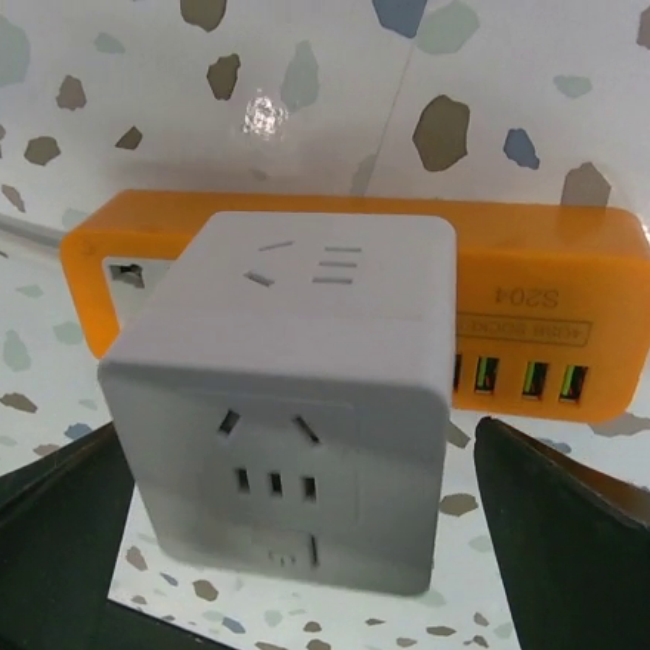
Does nudging the orange power strip socket on its right side, as the camera sees it, move it closer or farther, relative to the white plug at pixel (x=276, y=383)?
Closer.
If the orange power strip socket is struck on the side facing away from the white plug, which way does it get knocked from the camera's view, right or left?
Left.
For an observer way out past the white plug and the orange power strip socket, facing the camera, which would be the background object, the orange power strip socket or the white plug?
The white plug.
